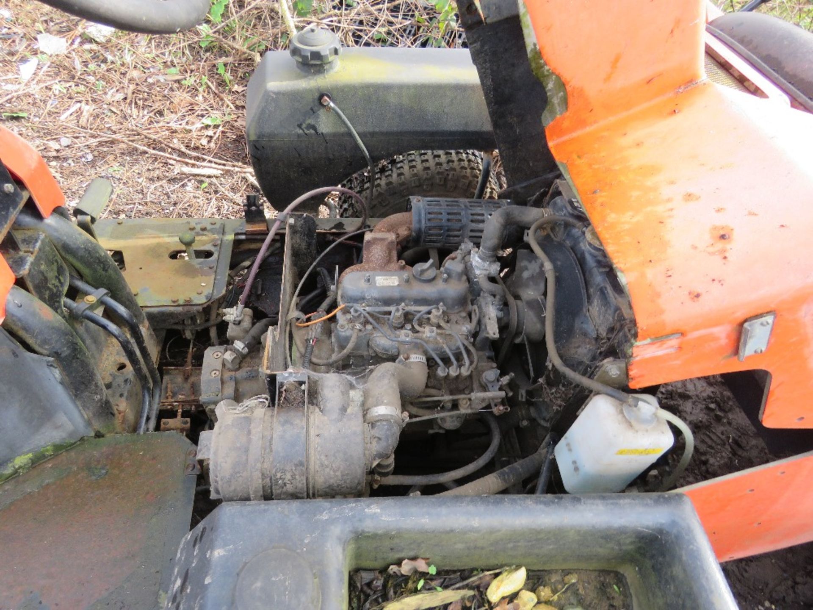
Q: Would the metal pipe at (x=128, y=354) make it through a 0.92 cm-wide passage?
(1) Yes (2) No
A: (2) No
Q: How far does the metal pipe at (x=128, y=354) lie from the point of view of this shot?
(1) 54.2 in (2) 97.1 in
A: (1) 54.2 in
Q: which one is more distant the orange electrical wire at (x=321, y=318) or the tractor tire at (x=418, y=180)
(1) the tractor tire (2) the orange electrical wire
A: (1) the tractor tire
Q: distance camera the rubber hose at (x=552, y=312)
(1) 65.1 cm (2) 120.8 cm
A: (2) 120.8 cm
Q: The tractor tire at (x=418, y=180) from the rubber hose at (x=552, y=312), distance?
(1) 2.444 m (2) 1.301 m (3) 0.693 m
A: (3) 0.693 m
